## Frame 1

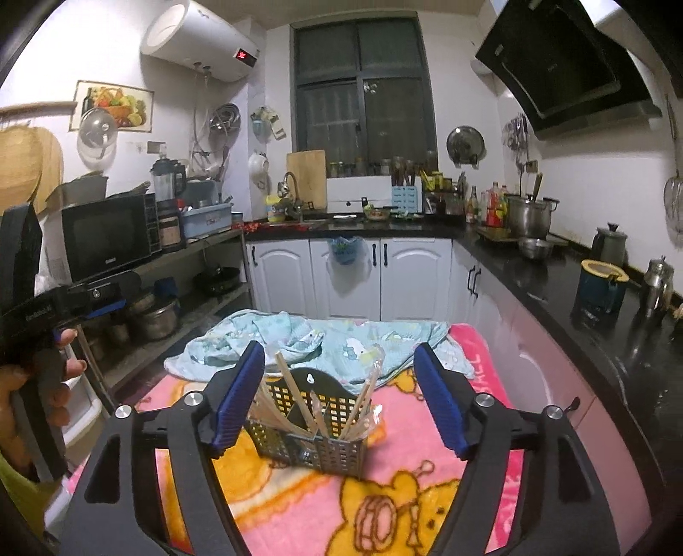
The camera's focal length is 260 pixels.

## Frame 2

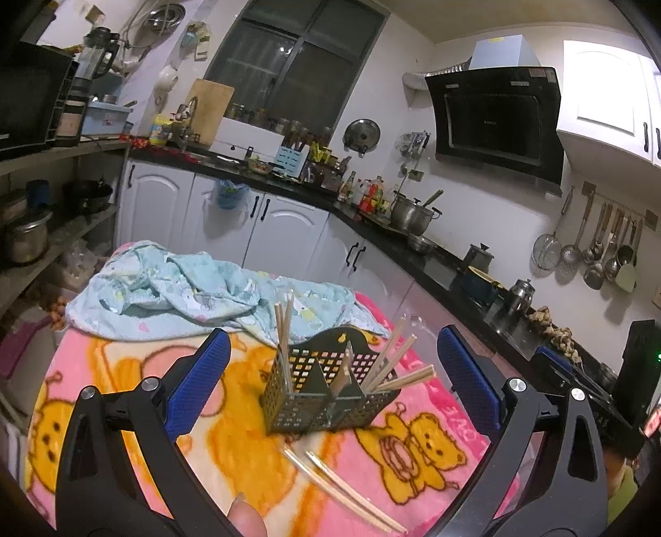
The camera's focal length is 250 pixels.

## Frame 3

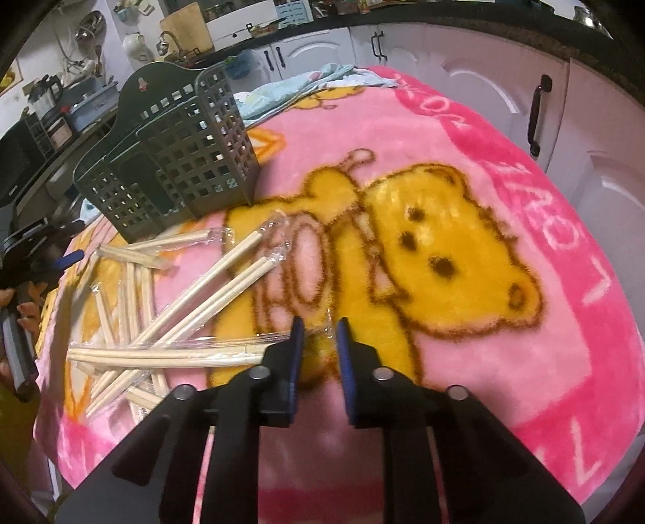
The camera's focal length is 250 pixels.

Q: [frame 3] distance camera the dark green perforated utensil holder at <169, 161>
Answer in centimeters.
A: Roughly 15.9 centimetres.
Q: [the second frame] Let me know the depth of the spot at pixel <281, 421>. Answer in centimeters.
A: Roughly 29.0 centimetres.
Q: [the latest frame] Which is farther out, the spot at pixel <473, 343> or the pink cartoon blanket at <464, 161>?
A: The pink cartoon blanket at <464, 161>.
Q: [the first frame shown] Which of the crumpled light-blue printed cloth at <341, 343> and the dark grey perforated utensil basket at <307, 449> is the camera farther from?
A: The crumpled light-blue printed cloth.
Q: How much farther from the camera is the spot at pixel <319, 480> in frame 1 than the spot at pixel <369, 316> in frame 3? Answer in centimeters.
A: 18.6 centimetres.
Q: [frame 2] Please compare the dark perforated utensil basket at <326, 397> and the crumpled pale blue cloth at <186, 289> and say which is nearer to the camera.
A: The dark perforated utensil basket.
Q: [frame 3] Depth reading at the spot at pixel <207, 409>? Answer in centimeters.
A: Roughly 6.4 centimetres.
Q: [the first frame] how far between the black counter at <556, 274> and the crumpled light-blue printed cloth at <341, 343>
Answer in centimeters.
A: Roughly 65.8 centimetres.
